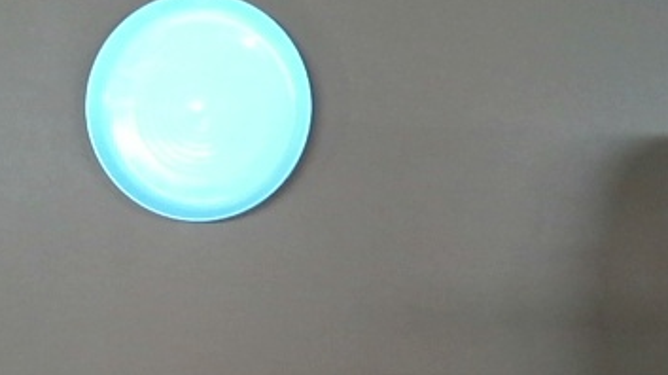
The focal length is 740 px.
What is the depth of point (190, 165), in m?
0.617
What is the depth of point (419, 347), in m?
0.627
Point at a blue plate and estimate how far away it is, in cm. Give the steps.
Location: (199, 89)
Edges: (86, 107), (311, 107)
Span in pixels = 311 - 86 = 225 px
Physical span ≈ 18.6 cm
Distance from the camera = focal length * physical span / span in pixels = 740 * 18.6 / 225 = 61.2 cm
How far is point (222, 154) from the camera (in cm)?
61.6
